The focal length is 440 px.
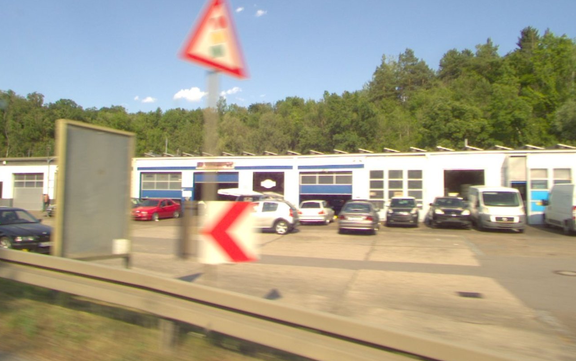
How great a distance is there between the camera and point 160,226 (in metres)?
25.1

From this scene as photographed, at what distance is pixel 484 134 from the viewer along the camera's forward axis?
59554 millimetres

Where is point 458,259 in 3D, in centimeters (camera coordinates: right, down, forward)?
(548, 242, 1436)

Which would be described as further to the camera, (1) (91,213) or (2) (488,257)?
(2) (488,257)

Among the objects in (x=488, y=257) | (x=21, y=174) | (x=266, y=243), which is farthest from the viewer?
(x=21, y=174)

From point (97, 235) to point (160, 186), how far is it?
32.1m

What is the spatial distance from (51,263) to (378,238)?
13.0m

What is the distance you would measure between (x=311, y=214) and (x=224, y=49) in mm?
21572

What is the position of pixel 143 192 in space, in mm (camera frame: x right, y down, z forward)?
(-11390, 893, 34197)

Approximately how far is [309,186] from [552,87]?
160 feet

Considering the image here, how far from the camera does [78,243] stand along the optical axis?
234 inches

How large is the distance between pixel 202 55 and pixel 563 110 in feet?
207

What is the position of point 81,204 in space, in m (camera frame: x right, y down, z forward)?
(-2.88, 0.32, 6.03)

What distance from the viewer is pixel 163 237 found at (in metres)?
18.5

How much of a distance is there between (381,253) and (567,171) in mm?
17414

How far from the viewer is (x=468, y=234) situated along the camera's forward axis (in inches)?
851

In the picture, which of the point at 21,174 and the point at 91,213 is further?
the point at 21,174

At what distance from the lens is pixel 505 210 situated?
72.2ft

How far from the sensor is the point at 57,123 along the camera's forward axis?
226 inches

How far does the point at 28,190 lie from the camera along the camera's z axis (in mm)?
37497

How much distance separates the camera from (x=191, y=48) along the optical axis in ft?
11.8

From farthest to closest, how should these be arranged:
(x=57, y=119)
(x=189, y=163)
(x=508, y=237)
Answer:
(x=189, y=163)
(x=508, y=237)
(x=57, y=119)

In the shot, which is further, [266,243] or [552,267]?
[266,243]
